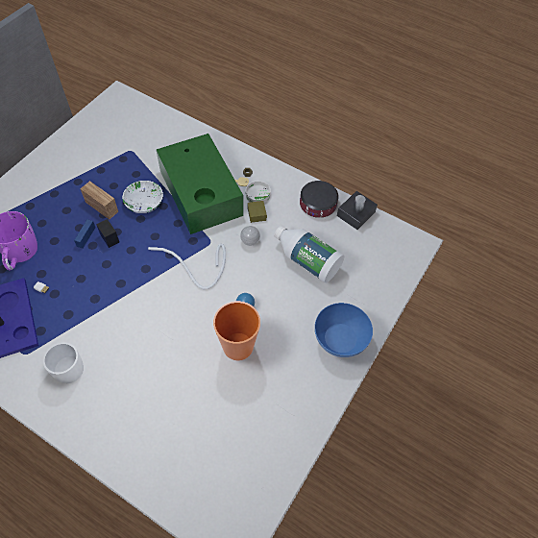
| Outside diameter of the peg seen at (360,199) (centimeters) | 2cm |
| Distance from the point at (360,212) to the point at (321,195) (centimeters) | 10cm |
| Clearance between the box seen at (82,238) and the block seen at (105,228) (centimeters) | 2cm |
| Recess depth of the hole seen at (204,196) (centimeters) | 2cm |
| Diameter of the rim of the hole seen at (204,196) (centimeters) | 4cm |
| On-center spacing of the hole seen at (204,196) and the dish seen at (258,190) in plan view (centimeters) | 13cm |
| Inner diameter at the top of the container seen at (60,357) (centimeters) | 5cm |
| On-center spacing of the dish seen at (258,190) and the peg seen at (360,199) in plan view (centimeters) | 23cm |
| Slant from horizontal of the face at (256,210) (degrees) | 1° |
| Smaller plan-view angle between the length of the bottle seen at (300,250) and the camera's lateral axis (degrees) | 39° |
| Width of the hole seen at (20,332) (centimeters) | 3cm |
